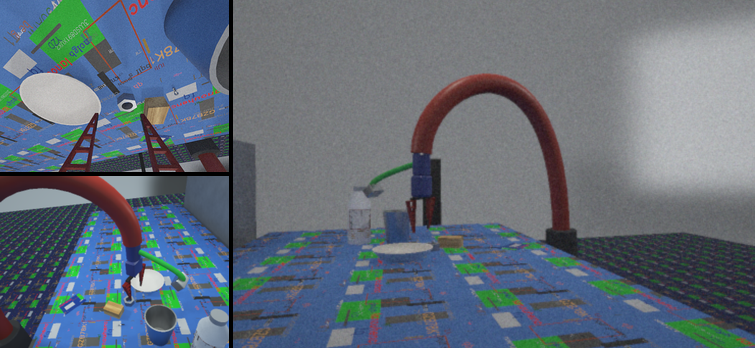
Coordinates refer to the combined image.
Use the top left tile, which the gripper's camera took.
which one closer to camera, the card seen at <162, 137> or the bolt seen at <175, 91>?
bolt

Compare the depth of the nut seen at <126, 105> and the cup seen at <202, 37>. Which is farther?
nut

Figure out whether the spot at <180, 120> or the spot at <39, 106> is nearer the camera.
spot at <39, 106>

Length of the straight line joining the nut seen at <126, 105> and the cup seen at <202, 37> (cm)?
15.3

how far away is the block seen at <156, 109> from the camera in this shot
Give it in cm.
16.9

